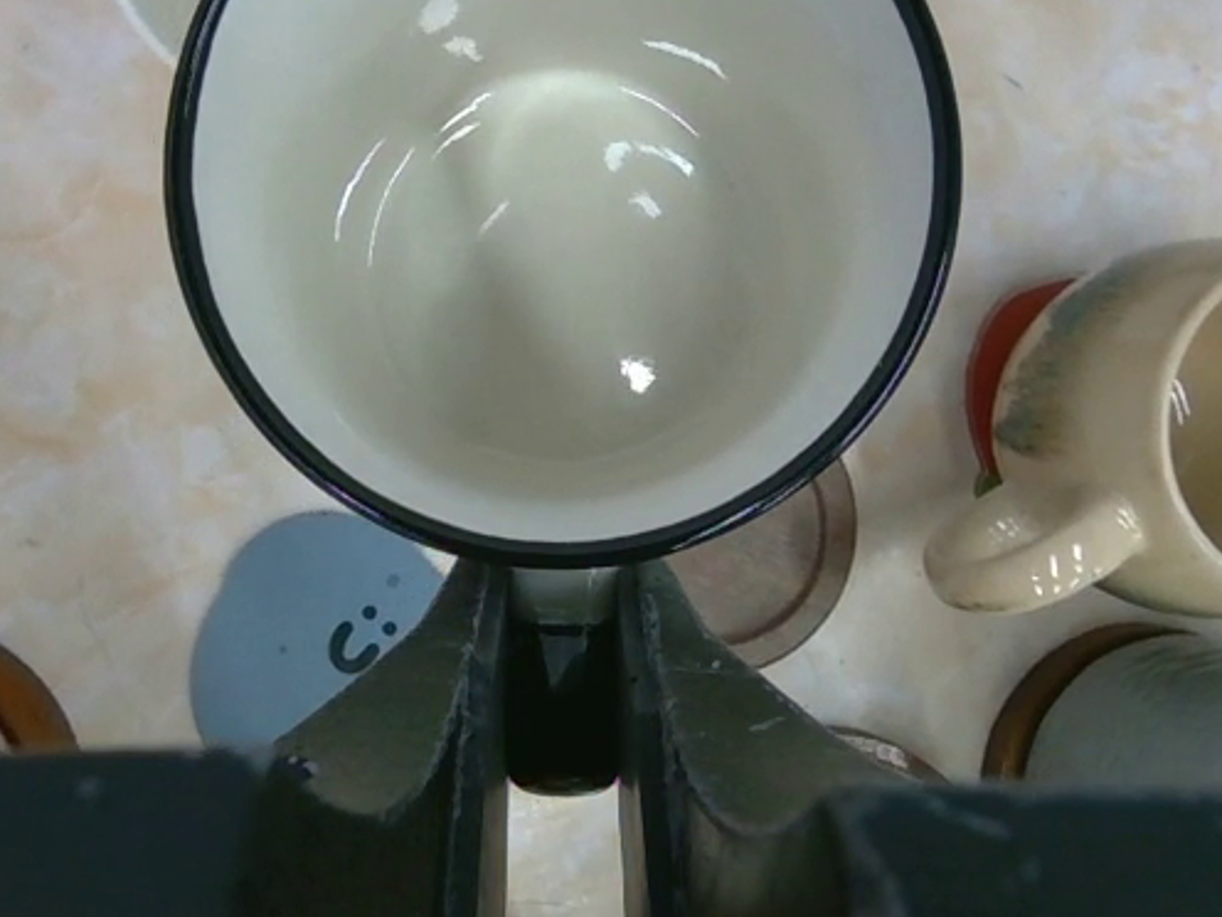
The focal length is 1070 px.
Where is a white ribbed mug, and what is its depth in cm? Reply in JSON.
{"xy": [565, 186], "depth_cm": 15.0}
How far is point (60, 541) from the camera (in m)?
0.304
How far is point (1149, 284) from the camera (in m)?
0.270
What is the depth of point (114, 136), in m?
0.309
